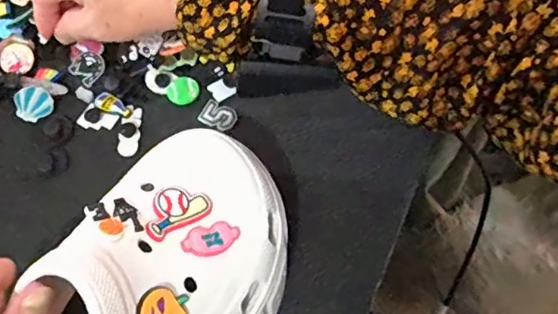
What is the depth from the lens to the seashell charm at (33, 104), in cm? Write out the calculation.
Edge pixels: (13, 102), (54, 102)
True size across the line of sight ≈ 3.0 cm
Apparent size = 54 - 13 = 41 px
Focal length ≈ 530 px
Distance from the camera = focal length · true size / apparent size = 530 · 3.0 / 41 = 38.8 cm
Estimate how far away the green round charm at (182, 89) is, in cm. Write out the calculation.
Edge pixels: (165, 91), (200, 91)
True size across the line of sight ≈ 2.6 cm
Apparent size = 200 - 165 = 35 px
Distance from the camera = focal length · true size / apparent size = 530 · 2.6 / 35 = 39.4 cm
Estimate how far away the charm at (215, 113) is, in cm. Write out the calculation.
Edge pixels: (202, 109), (236, 124)
True size across the line of sight ≈ 2.7 cm
Apparent size = √((236 - 202)² + (124 - 109)²) = 37 px
Distance from the camera = focal length · true size / apparent size = 530 · 2.7 / 37 = 38.7 cm
